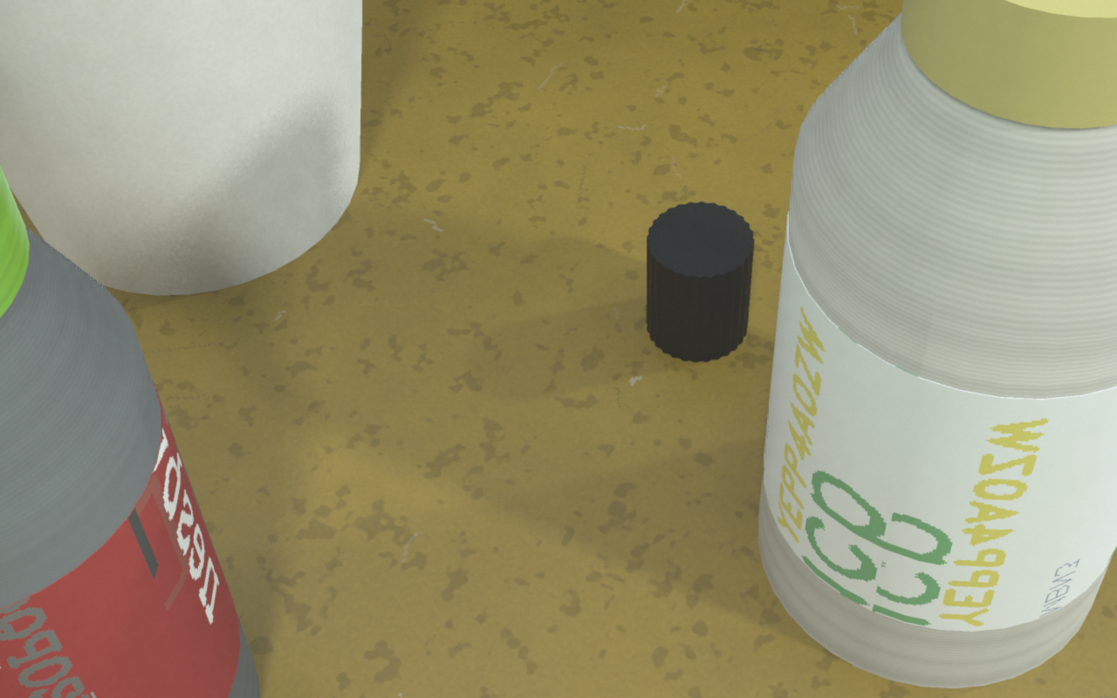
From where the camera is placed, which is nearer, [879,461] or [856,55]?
[879,461]

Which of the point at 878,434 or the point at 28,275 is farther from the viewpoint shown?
the point at 878,434

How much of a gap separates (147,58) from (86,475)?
85 millimetres

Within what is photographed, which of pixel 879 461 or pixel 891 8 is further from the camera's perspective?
pixel 891 8

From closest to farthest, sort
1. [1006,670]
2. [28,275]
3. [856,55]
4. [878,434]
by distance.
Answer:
[28,275] → [878,434] → [1006,670] → [856,55]

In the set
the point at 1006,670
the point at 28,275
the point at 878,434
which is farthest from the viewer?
the point at 1006,670

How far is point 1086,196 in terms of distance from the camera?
15.4cm

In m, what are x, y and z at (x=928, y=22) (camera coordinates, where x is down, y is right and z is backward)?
(-0.032, 0.036, -0.153)

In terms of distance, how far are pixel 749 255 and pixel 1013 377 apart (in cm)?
8.1

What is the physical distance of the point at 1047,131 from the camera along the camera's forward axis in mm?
152

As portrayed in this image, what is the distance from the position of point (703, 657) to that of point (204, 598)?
0.231 feet

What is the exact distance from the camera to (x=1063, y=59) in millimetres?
145

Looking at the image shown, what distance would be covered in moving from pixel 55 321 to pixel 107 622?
36 millimetres

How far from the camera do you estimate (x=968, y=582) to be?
194 mm

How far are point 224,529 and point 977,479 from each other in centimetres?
11.4

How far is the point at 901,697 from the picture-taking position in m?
0.213

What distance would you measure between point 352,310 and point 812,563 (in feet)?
0.311

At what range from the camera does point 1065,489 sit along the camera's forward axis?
180 millimetres

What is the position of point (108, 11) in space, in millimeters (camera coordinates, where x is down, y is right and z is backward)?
(-46, -61, -213)

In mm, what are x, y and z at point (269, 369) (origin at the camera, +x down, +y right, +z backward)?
(3, -47, -256)

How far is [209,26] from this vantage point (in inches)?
8.70

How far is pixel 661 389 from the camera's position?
9.84 inches

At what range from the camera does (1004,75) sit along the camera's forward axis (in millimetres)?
149
